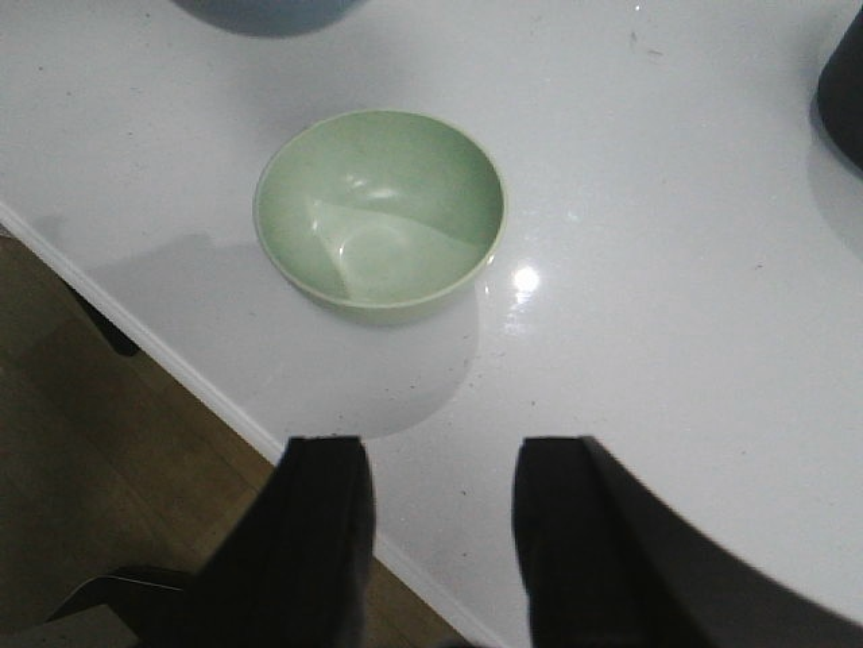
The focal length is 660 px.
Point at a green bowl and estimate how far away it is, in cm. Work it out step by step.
Location: (379, 205)
Edge pixels: (303, 132), (457, 287)
Size in pixels = √((457 − 303)² + (287 − 132)²) = 218 px
True size ≈ 12.2 cm
Distance = focal length × true size ÷ size in pixels = 660 × 12.2 ÷ 218 = 36.9 cm
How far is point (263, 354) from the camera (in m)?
0.373
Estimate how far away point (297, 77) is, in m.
0.481
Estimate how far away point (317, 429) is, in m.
0.352
